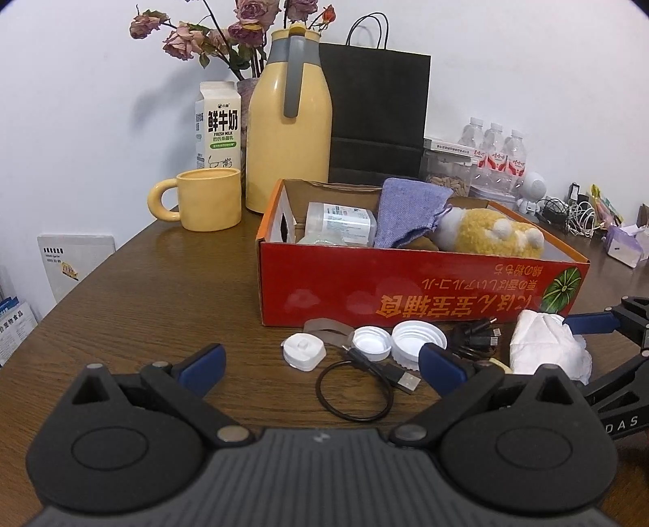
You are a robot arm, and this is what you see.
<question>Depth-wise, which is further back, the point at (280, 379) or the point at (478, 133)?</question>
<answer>The point at (478, 133).</answer>
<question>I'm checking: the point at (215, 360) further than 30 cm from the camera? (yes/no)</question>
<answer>No.</answer>
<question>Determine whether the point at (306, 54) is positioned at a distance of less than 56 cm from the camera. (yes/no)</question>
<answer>Yes.</answer>
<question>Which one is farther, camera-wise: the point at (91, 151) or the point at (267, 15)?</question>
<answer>The point at (91, 151).</answer>
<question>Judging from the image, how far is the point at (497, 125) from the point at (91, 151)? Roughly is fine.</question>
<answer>About 110 cm.</answer>
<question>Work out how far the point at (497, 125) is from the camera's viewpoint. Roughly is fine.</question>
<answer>About 59 cm.</answer>
